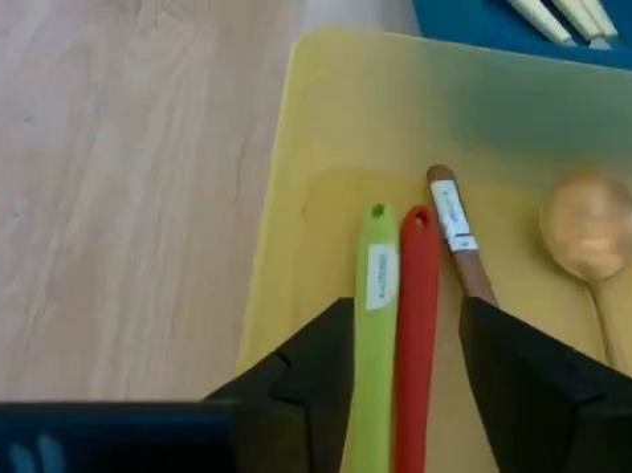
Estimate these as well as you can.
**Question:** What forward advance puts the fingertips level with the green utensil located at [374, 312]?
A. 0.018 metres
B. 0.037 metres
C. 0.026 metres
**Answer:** B

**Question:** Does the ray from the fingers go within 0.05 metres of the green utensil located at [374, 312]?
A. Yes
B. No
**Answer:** A

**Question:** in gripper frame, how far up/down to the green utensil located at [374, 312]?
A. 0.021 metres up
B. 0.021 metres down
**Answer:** B

